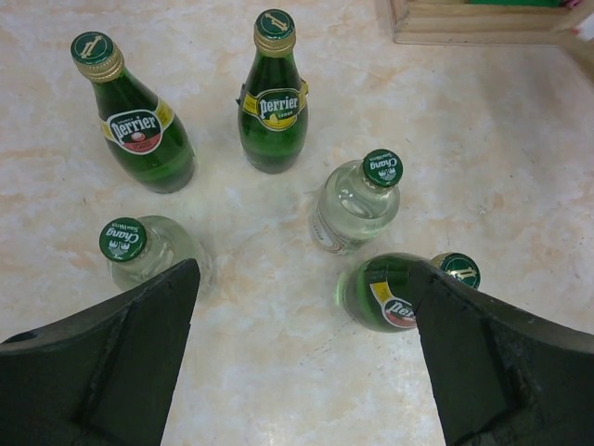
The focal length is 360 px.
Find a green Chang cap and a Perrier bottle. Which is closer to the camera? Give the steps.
Green Chang cap: at (122, 239), depth: about 20.8 cm
Perrier bottle: at (145, 135), depth: about 28.3 cm
Comparison: 20.8 < 28.3
Closer: green Chang cap
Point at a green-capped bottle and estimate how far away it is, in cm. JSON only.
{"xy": [141, 246], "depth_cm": 20.9}
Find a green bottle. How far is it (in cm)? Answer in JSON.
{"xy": [374, 295], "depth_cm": 27.5}
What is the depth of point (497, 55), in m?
0.482
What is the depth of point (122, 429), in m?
0.089
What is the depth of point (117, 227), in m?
0.210
